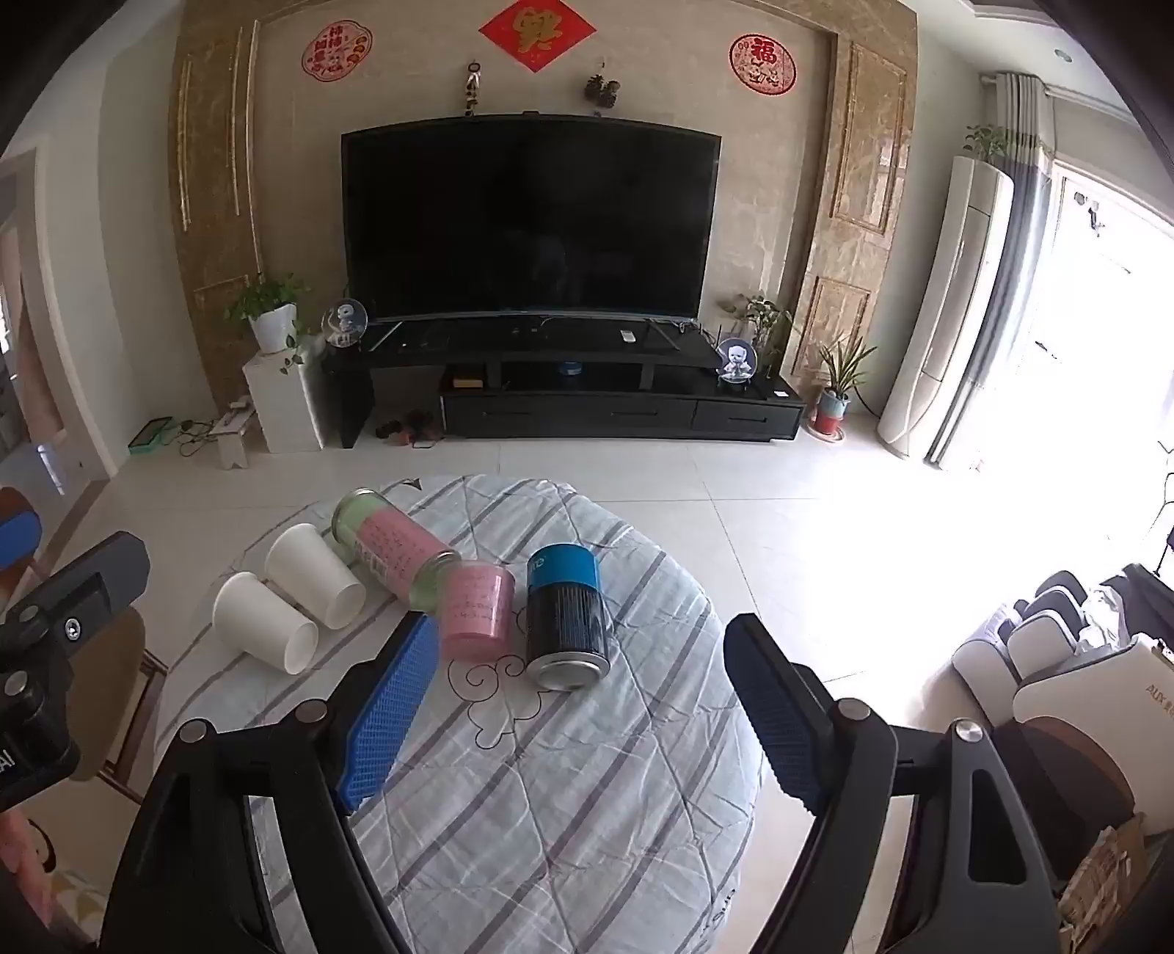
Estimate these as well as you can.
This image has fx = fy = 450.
[request] Does the left side of the frame lie nearer to the paper cup at [303, 564] than the right side does?
[reply] yes
[request] To slip past the paper cup at [303, 564] without contact, should the gripper travel along the right or left part of the frame?
[reply] right
